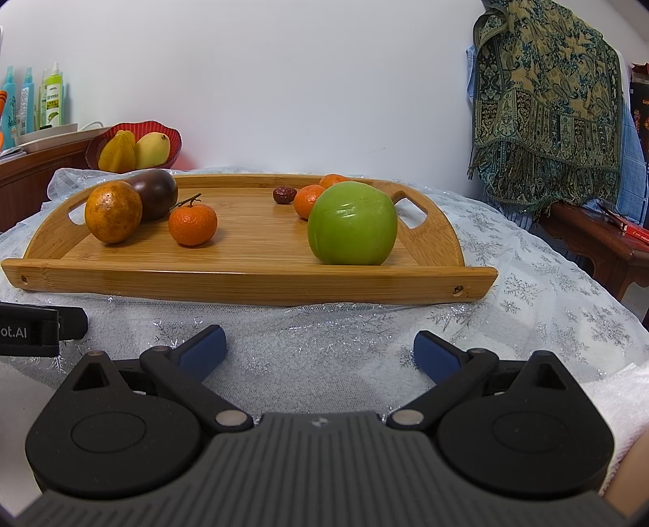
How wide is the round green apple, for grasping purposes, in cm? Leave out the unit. 5.6
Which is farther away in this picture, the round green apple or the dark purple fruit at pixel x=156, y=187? dark purple fruit
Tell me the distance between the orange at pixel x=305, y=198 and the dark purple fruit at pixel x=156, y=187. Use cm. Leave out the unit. 14.4
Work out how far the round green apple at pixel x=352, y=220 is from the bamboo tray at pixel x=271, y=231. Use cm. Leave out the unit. 10.6
